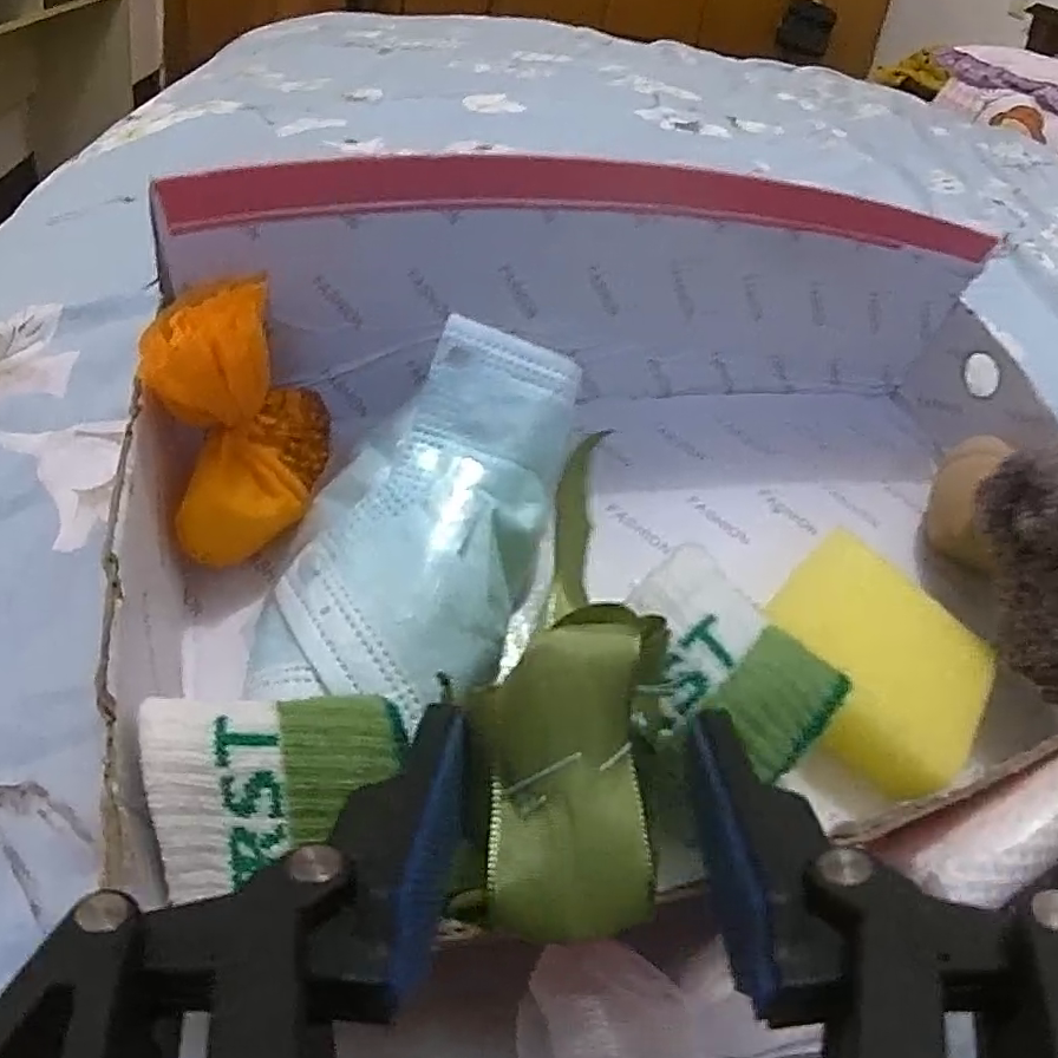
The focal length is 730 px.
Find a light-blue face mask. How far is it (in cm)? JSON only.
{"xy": [400, 589], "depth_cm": 15.6}
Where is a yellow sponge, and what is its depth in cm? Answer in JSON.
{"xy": [919, 674], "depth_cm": 17.1}
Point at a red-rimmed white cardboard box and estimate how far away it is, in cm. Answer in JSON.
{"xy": [781, 350], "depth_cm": 25.4}
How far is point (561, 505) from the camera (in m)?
0.21
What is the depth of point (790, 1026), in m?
0.07
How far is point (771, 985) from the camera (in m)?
0.06
